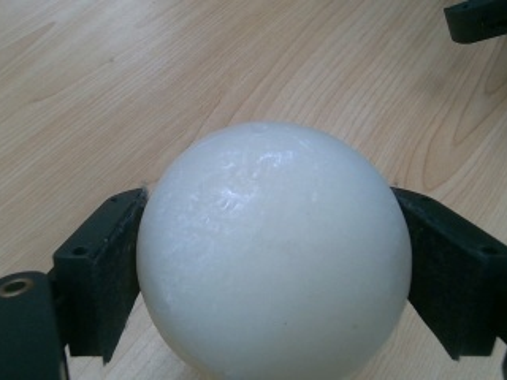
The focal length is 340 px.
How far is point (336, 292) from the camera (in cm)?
6.7
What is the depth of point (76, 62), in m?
0.235
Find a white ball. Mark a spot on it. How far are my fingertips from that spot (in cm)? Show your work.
Where the fingertips would meet: at (261, 209), depth: about 11.2 cm
White ball: at (274, 250), depth: about 6.8 cm
Forward = object depth - fingertip depth = 6.8 - 11.2 = -4.4 cm
Right of the fingertips: about -0.1 cm
Down from the fingertips: about 0.5 cm
Distance = sqrt(forward^2 + right^2 + down^2) = sqrt((-4.4)^2 + (-0.1)^2 + 0.5^2) = 4.4 cm
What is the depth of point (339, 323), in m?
0.067
